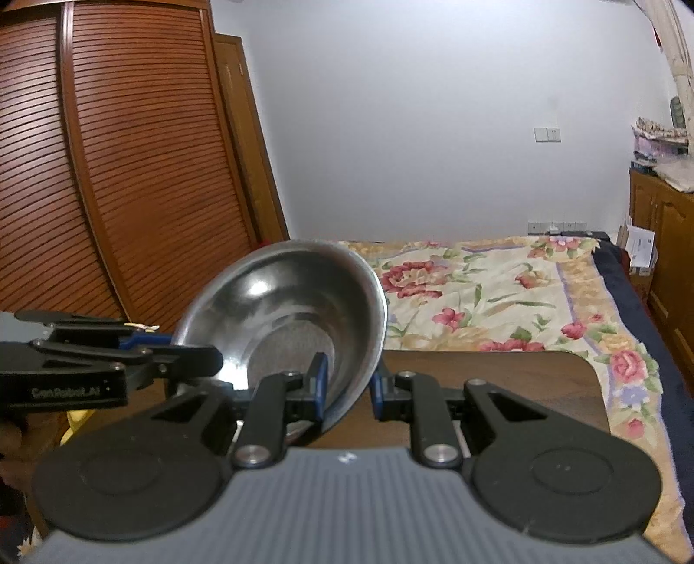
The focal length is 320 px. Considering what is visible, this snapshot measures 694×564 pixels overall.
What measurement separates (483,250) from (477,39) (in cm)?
127.9

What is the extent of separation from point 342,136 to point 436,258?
3.841ft

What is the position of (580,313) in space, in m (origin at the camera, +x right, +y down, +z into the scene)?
(0.629, 0.078, 0.710)

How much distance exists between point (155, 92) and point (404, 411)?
4.082 feet

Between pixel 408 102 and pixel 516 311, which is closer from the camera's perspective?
pixel 516 311

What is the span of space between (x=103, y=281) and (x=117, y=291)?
0.060 metres

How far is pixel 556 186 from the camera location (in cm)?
153.3

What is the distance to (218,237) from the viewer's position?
118.7 centimetres

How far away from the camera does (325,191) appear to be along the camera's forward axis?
213.7cm

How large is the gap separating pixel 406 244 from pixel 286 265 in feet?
4.073

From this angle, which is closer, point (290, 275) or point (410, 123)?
point (290, 275)

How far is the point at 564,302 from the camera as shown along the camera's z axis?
0.777 metres

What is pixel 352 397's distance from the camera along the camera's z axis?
11.2cm

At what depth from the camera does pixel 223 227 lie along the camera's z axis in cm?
121.1

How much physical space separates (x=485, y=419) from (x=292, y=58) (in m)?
2.339

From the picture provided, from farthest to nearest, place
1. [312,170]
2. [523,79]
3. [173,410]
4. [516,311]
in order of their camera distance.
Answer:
[312,170] → [523,79] → [516,311] → [173,410]

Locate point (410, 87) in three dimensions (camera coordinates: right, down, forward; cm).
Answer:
(35.5, -116.2, 161.1)

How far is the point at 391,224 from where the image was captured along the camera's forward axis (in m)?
2.068

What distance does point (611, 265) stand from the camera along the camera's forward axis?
2.743 feet

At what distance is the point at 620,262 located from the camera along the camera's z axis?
33.56 inches

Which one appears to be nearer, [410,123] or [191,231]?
[191,231]

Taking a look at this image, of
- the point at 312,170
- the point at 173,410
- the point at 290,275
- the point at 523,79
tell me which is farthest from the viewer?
the point at 312,170

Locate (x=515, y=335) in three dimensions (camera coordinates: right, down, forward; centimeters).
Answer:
(41.8, 12.6, 72.8)
